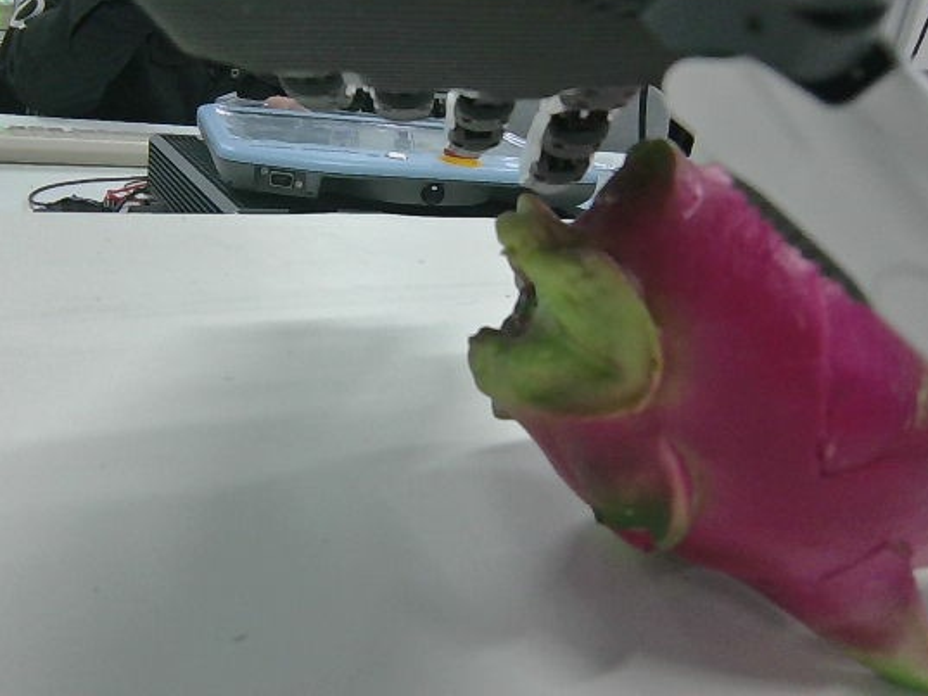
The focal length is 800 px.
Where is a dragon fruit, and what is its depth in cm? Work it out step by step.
Pixel: (709, 385)
Opposite edges: (519, 208), (915, 581)
Span in the image = √((915 - 519)² + (581 - 208)²) = 544 px
Physical span ≈ 11.1 cm
Distance from the camera = focal length · physical span / span in the image = 800 · 11.1 / 544 = 16.3 cm
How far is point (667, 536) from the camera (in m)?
0.16
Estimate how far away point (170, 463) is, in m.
0.22
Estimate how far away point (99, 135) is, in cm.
83.1
